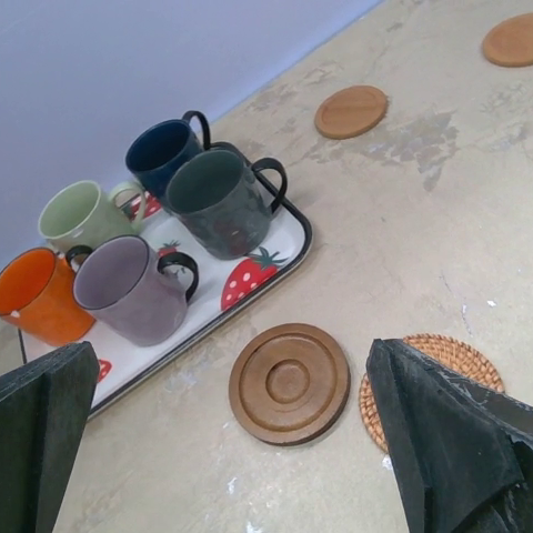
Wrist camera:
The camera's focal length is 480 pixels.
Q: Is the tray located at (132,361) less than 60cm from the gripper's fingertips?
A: Yes.
